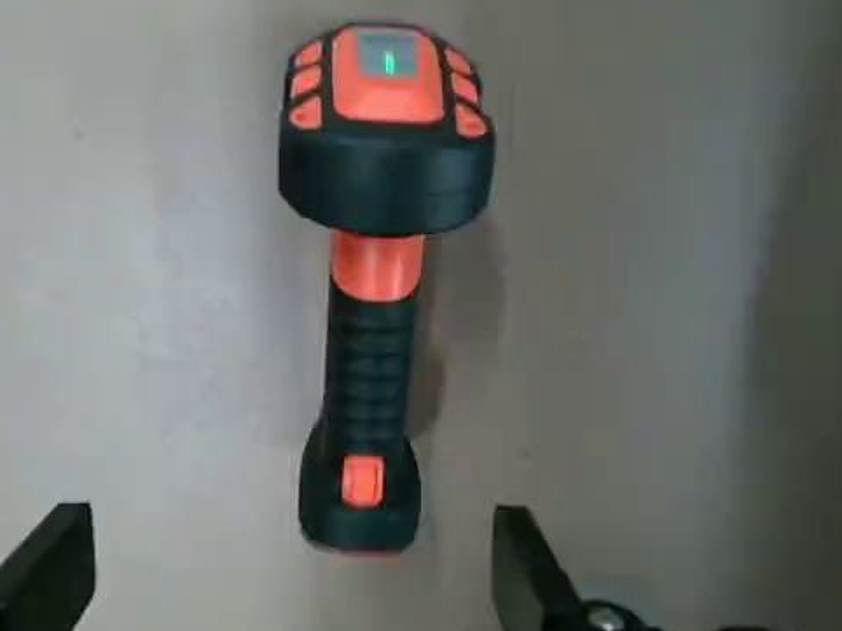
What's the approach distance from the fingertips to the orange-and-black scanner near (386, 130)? 7.2 centimetres
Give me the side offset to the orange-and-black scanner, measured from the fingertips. 2.4 centimetres right
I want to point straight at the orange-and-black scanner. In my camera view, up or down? up
